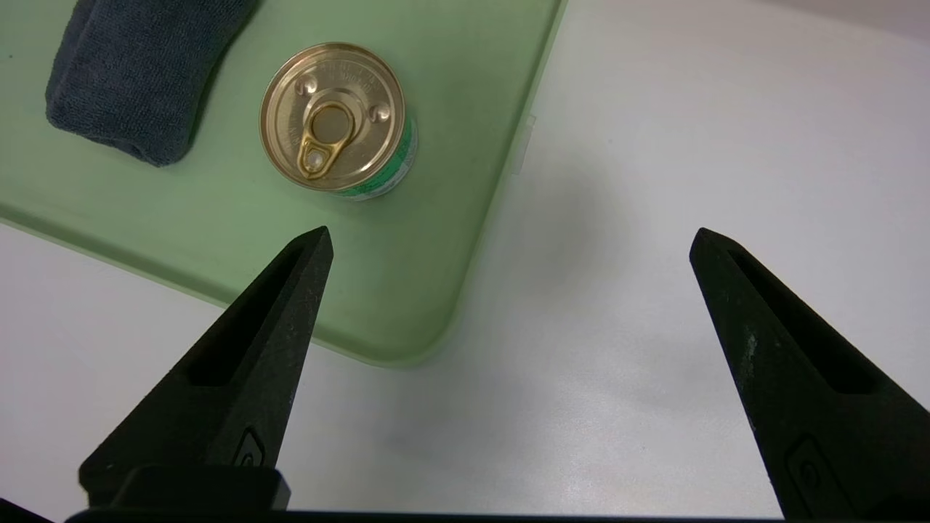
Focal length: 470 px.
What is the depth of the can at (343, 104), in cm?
20.2
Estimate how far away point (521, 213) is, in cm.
23.1
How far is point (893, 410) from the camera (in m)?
0.065
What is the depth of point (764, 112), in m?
0.222
